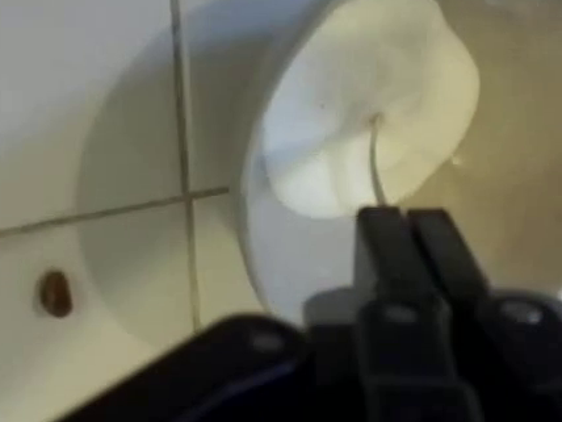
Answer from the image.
Of the spot at x=415, y=232 and the bowl @ x=560, y=126, the lower depth value goes to the spot at x=415, y=232.
Between the spot at x=273, y=334 and the spot at x=380, y=93, the one lying at greater depth is the spot at x=380, y=93.
Looking through the camera, the thin pale straw @ x=373, y=162 is about 32.5 cm away.
